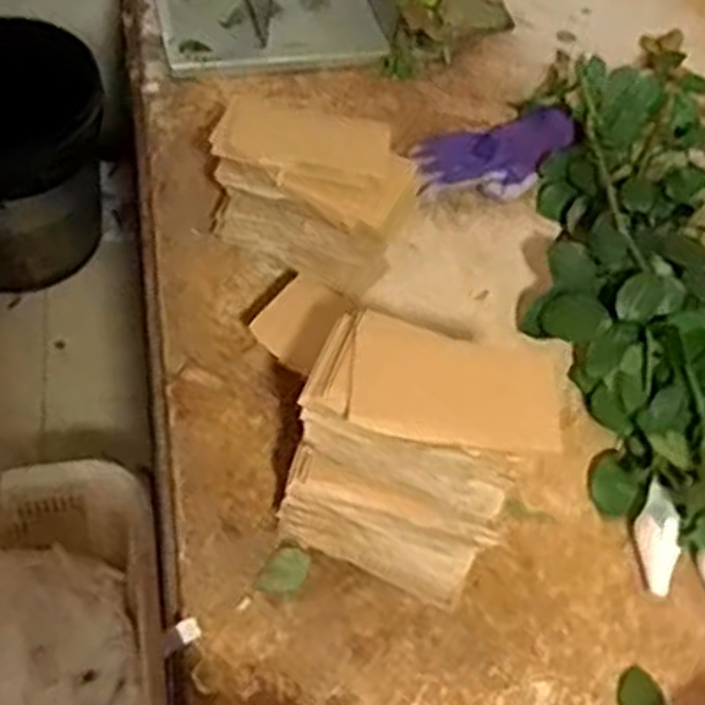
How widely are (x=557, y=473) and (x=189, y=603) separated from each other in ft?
1.05

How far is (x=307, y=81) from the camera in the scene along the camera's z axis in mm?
1113

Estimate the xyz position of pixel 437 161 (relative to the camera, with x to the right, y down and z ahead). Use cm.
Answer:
(8.9, -19.9, 102.9)

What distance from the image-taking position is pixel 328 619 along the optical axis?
0.77 meters

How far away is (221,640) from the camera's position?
2.421 ft

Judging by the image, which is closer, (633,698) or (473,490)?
(473,490)

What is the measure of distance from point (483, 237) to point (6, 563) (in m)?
0.80

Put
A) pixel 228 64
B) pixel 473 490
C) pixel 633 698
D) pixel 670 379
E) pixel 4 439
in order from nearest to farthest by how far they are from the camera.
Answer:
1. pixel 473 490
2. pixel 633 698
3. pixel 670 379
4. pixel 228 64
5. pixel 4 439

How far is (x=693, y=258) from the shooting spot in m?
0.93

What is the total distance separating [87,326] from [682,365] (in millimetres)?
1255

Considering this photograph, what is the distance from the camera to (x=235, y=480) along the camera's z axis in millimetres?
807

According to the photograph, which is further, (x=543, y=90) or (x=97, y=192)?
(x=97, y=192)

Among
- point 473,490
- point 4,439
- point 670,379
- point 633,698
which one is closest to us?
point 473,490

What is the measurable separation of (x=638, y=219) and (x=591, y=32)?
38.7 centimetres

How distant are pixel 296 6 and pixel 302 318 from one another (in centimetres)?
49.8

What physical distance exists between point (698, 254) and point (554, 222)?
6.32 inches

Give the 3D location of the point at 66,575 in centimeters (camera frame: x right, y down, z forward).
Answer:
(-38.2, 29.0, 137.6)

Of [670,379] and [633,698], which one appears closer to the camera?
[633,698]

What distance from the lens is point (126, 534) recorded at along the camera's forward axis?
1.36 metres

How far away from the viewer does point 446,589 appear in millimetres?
765

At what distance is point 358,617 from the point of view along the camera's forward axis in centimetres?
77.2

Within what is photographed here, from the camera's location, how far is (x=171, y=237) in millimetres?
952

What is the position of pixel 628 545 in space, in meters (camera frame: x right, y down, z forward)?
(0.214, 0.146, 0.827)
